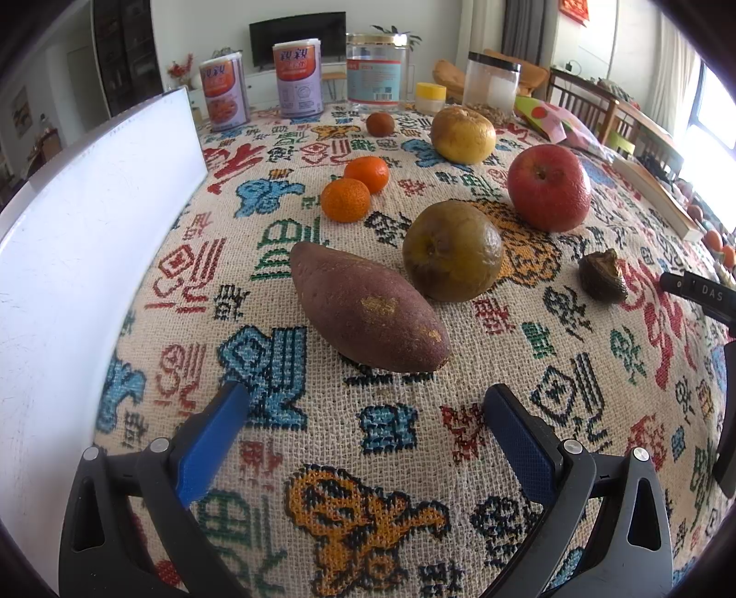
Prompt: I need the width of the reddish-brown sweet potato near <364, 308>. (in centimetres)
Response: 3.7

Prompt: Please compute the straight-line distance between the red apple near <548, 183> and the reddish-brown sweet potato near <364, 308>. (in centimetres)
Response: 15.5

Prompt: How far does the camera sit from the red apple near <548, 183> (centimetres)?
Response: 14.7

